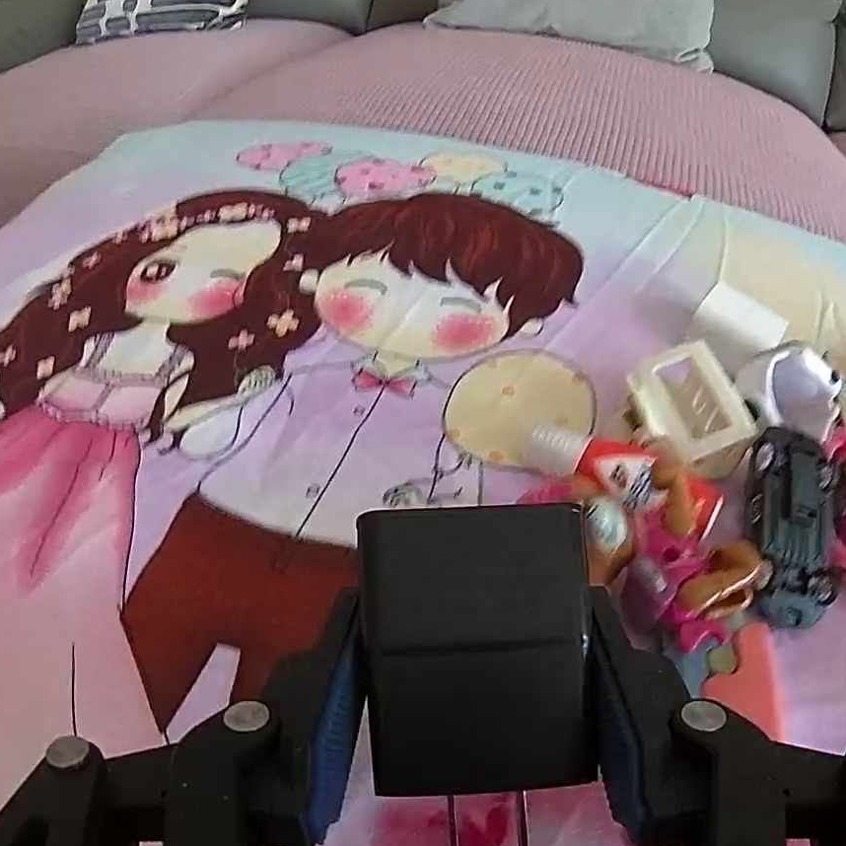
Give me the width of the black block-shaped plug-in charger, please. 3.6 cm
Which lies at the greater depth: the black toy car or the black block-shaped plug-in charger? the black toy car
